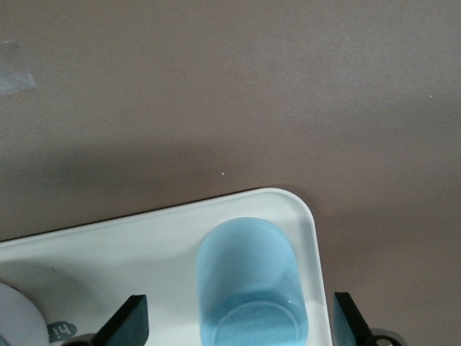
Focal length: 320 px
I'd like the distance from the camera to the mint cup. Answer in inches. About 5.8 inches.
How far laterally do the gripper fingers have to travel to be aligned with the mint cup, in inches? Probably 0.2 inches to the right.
